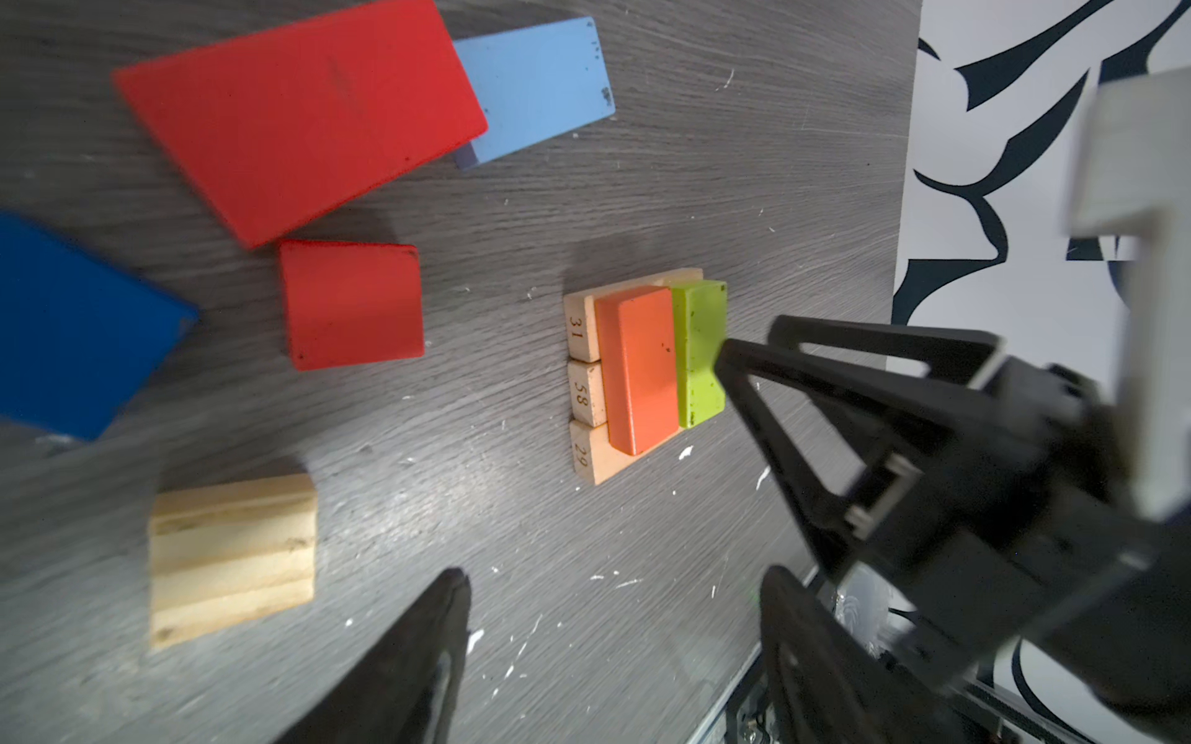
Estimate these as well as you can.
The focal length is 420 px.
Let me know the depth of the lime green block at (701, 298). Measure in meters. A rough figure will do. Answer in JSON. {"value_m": 0.18}
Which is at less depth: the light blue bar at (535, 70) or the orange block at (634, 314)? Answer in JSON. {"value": "light blue bar"}
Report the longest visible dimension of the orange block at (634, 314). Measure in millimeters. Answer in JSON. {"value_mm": 61}
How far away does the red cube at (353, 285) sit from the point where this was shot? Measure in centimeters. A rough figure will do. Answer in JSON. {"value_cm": 10}
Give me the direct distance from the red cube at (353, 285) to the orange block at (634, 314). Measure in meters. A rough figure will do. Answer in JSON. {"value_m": 0.09}
